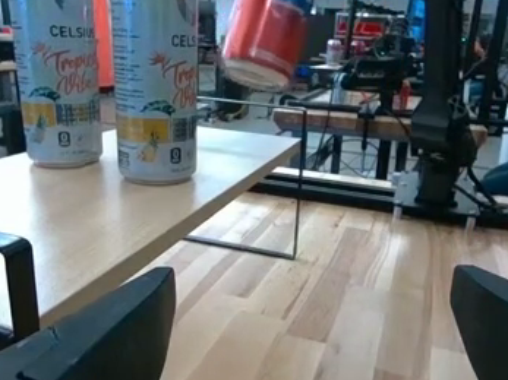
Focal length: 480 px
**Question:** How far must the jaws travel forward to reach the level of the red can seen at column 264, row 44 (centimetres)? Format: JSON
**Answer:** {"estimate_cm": 31.2}

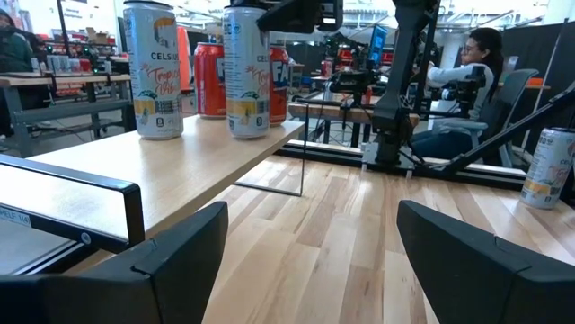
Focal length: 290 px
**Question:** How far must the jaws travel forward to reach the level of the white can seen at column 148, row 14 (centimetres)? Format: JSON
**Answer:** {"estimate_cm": 25.4}

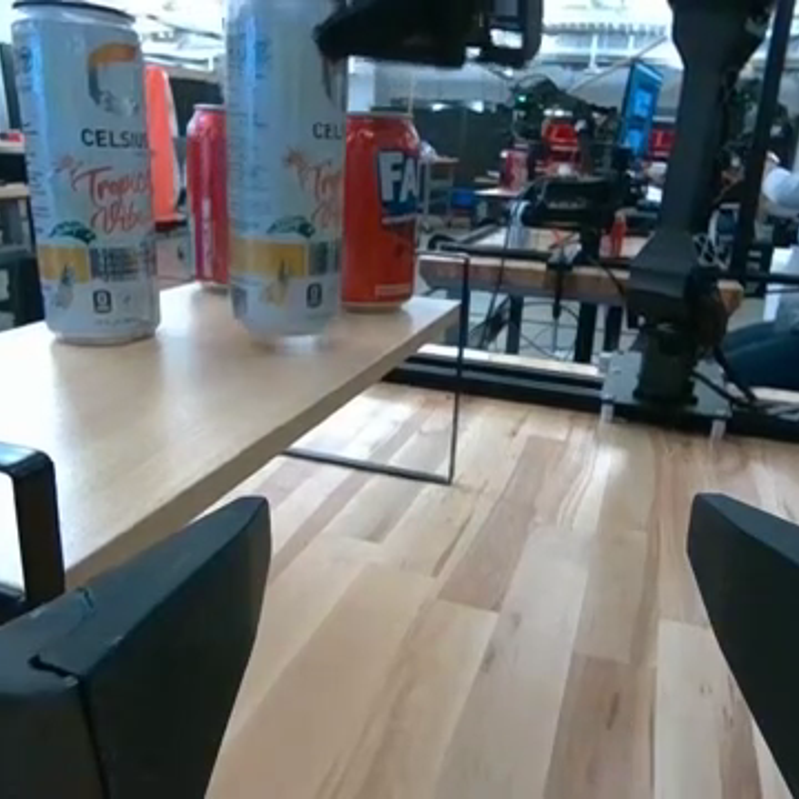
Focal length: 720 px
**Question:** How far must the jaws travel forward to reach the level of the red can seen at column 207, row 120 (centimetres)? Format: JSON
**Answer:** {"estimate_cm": 40.0}

